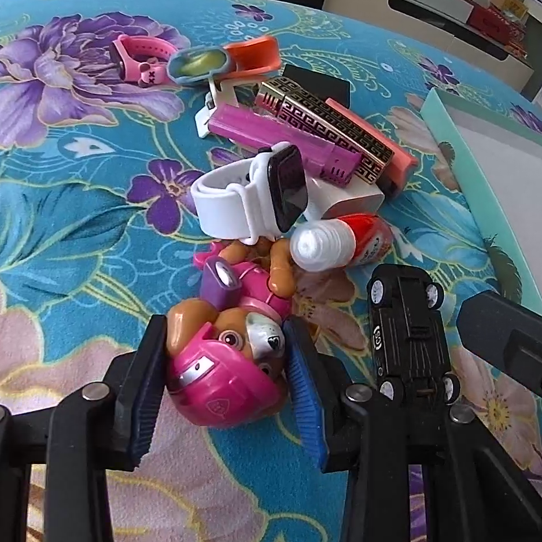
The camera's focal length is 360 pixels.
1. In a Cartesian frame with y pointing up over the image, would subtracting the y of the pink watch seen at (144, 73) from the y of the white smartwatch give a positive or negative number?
Negative.
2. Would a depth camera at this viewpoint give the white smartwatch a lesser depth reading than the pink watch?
Yes.
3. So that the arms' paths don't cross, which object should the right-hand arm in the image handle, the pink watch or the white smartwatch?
The white smartwatch.
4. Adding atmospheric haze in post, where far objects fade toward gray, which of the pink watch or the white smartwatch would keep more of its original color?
The white smartwatch.
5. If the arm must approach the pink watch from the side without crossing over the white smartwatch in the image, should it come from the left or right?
Left.
